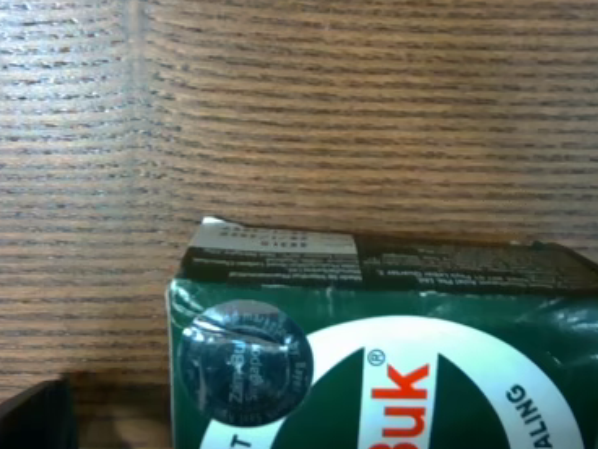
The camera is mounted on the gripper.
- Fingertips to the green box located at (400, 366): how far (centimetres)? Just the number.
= 2.8
